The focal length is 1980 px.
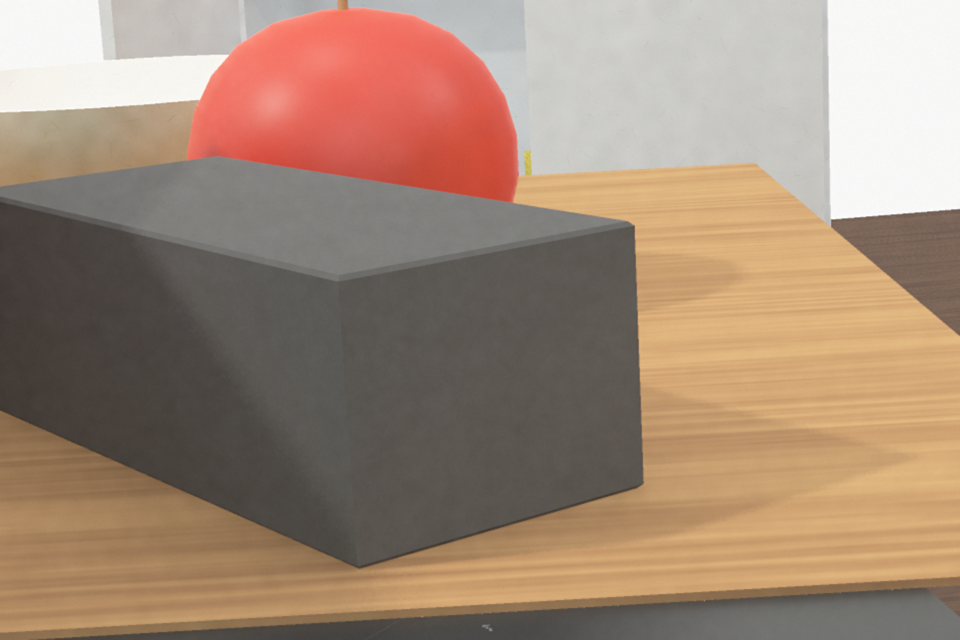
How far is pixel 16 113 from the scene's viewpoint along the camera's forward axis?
575mm

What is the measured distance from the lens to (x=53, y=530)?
13.17 inches

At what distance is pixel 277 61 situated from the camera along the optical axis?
456mm

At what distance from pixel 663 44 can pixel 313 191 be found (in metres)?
1.867

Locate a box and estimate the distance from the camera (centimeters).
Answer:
(326,347), 30.3 centimeters

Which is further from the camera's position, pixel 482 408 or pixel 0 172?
pixel 0 172

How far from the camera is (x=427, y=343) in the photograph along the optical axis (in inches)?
12.14

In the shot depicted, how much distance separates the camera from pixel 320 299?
0.302 metres

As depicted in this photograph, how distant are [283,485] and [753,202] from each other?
332 mm

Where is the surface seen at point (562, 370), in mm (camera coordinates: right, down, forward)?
(14, 8, 326)

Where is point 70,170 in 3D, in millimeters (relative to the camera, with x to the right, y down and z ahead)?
(-122, -44, 587)

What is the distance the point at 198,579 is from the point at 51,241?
0.321 ft

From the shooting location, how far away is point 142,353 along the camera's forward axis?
1.163ft

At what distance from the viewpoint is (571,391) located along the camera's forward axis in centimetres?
32.7

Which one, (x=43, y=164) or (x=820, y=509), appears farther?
(x=43, y=164)

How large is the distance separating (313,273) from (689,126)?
6.413 feet

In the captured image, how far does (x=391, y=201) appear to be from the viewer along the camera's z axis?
1.194ft

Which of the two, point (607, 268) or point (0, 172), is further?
point (0, 172)
